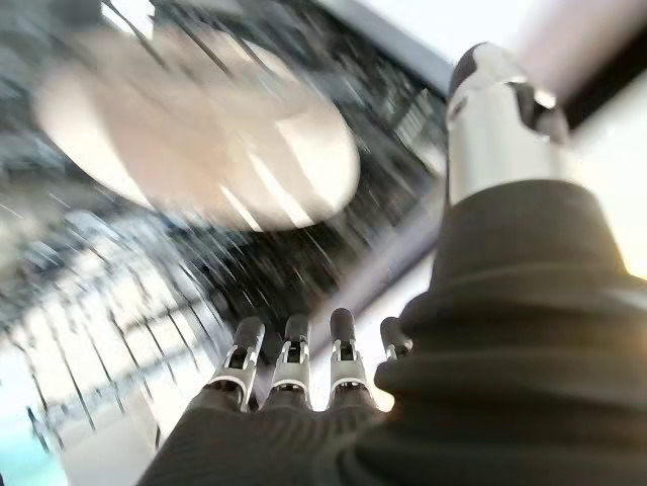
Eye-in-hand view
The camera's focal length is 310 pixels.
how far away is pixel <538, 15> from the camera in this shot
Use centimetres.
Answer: Roughly 12.0 centimetres.
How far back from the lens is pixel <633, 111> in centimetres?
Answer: Pixel <633, 111> sits about 10.6 centimetres away.
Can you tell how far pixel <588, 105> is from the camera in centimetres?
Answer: That's 11.4 centimetres.
